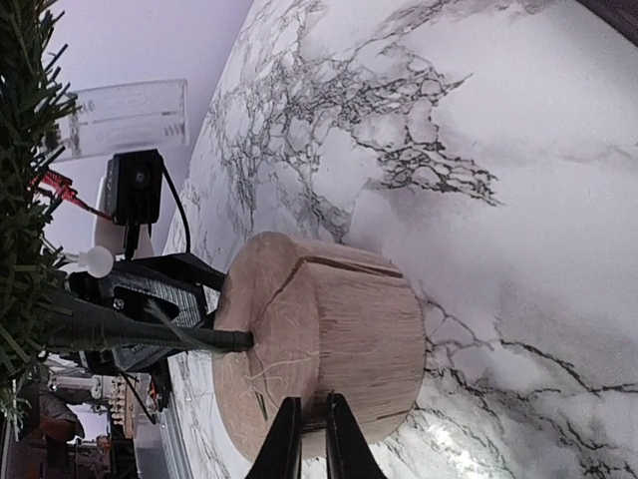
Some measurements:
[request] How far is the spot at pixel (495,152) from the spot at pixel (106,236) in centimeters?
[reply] They're about 22.8 centimeters apart.
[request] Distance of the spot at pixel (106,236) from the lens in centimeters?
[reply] The spot at pixel (106,236) sits about 20.5 centimeters away.
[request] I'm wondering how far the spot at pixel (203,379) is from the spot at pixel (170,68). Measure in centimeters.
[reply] Just about 51.1 centimeters.
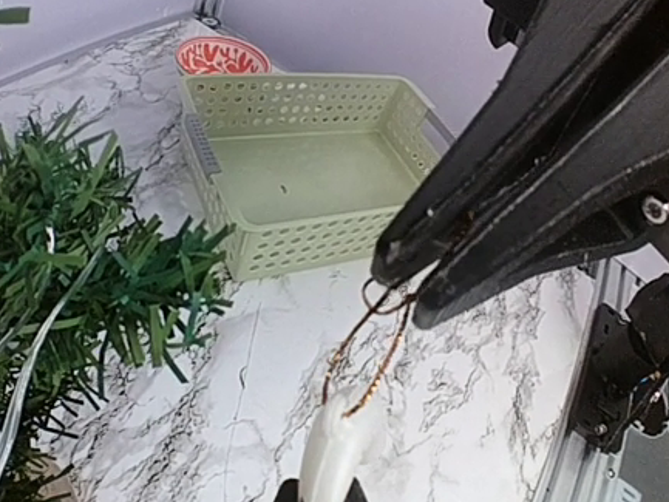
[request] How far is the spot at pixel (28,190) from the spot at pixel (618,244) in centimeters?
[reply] They're about 11.9 centimeters apart.
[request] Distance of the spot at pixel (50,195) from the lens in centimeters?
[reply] The spot at pixel (50,195) sits about 7.9 centimeters away.
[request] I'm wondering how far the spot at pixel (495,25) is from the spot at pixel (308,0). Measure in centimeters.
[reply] Just about 65.2 centimeters.
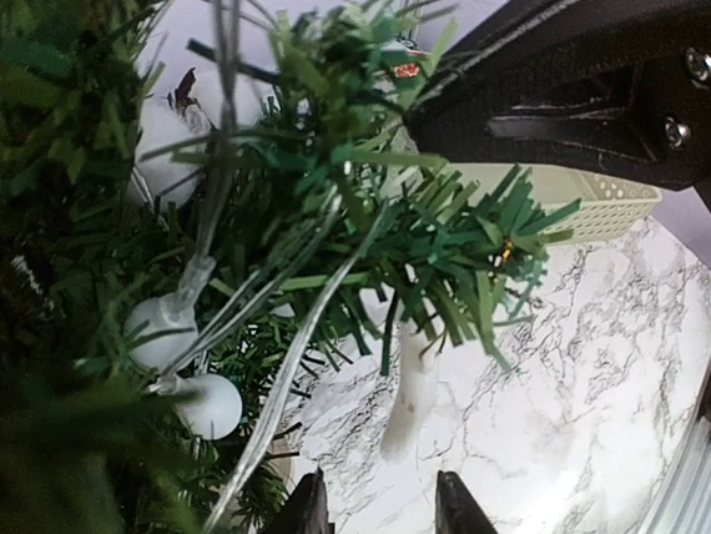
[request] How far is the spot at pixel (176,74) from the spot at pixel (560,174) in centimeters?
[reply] They're about 54.0 centimeters apart.
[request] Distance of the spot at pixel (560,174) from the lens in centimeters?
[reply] The spot at pixel (560,174) sits about 51.3 centimeters away.
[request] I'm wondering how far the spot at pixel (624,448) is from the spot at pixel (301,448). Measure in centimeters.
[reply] Just about 29.2 centimeters.
